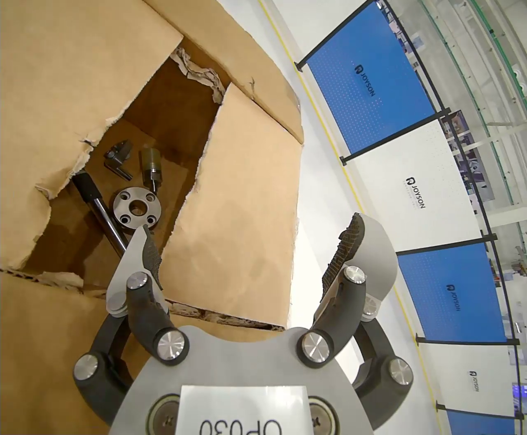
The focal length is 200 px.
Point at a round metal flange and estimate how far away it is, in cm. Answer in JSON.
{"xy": [136, 207], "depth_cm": 25.8}
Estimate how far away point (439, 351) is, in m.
2.40
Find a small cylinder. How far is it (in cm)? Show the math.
Pixel: (151, 162)
Opposite edges: (148, 147), (154, 194)
Span in pixels = √((154 - 148)² + (194 - 147)²) = 47 px
Physical span ≈ 6.7 cm
Distance from the camera = focal length × physical span / span in pixels = 200 × 6.7 / 47 = 28.5 cm
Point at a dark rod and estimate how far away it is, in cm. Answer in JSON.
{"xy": [98, 205], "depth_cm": 21.3}
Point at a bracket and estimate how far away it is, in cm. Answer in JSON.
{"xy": [117, 156], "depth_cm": 25.5}
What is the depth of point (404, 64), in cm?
187.3
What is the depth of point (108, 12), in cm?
14.3
